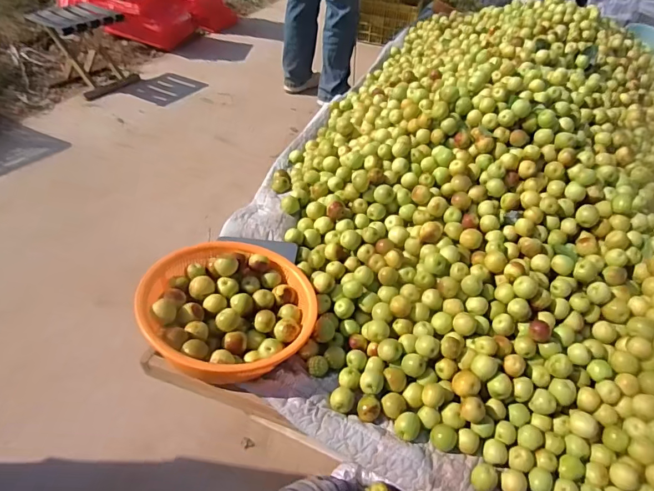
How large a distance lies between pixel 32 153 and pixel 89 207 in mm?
545

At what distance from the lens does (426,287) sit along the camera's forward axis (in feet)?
2.556

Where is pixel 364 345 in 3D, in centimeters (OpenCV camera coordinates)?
(6.5, 17.0, 75.3)

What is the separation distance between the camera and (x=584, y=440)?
64.2cm

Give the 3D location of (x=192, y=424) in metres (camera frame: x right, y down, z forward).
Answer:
(-0.309, 0.415, 1.067)

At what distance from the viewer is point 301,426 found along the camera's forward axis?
64.6 cm

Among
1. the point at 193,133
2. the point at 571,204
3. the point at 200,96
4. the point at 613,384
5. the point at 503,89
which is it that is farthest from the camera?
the point at 200,96

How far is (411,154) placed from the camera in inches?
37.88

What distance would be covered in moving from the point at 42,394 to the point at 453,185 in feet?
3.573

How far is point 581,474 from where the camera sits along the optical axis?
0.611 m

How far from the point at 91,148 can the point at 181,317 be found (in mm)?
1547

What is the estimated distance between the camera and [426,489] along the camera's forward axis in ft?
1.979

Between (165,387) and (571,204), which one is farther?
(165,387)

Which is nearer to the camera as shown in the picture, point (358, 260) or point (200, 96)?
point (358, 260)

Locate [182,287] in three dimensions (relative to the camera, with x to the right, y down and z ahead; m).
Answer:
(-0.231, 0.068, 0.746)

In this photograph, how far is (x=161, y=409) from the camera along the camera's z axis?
3.588 ft

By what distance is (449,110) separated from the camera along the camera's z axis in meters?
0.985

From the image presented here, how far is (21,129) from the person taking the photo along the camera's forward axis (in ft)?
6.662

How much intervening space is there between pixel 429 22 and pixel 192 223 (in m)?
1.332

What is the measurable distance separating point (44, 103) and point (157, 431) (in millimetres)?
1870

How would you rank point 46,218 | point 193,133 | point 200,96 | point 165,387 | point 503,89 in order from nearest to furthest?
point 503,89, point 165,387, point 46,218, point 193,133, point 200,96

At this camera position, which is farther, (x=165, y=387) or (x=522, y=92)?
(x=165, y=387)

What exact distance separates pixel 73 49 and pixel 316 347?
2.319m
